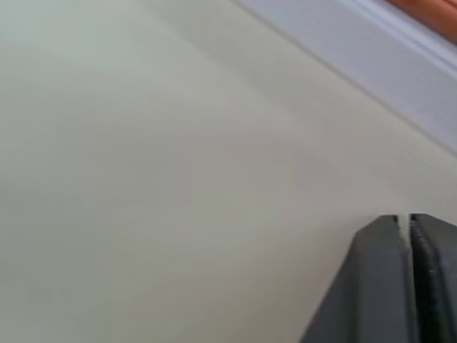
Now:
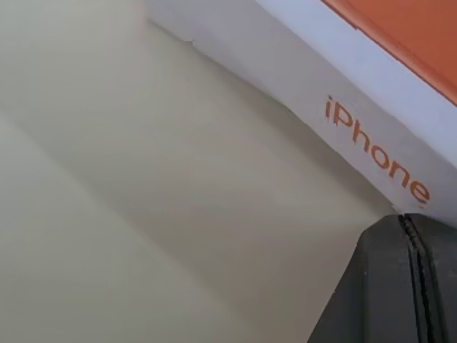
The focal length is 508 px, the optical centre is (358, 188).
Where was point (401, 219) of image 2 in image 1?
on the gripper
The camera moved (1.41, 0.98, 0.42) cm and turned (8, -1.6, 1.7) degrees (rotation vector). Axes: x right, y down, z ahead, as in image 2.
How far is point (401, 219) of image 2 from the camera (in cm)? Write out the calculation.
In image 1: it moves with the camera, so can't triangulate
Depth by eye ~ 8.9 cm
